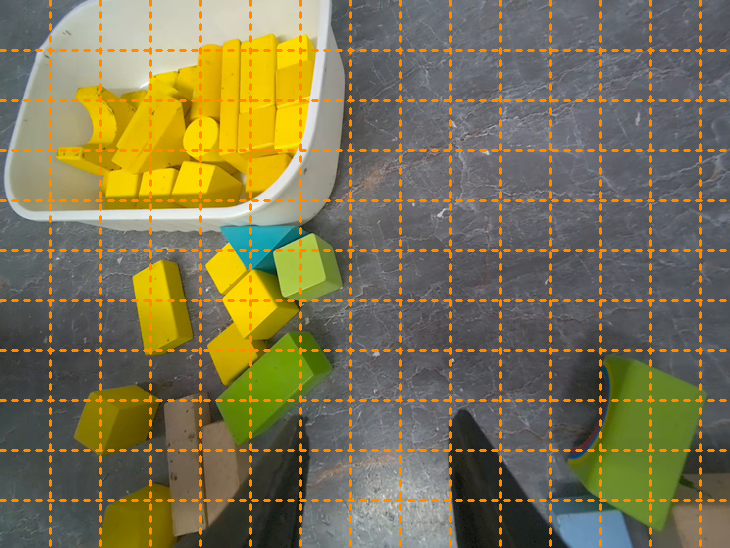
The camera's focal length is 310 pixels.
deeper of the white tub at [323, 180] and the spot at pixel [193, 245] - the spot at pixel [193, 245]
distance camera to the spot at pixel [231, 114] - 22 cm
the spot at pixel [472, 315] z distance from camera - 19 cm
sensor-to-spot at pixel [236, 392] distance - 19 cm
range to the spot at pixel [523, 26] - 21 cm
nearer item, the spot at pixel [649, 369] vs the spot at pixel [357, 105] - the spot at pixel [649, 369]
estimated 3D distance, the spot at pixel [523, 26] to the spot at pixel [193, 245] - 29 cm
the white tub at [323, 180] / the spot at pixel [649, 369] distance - 19 cm
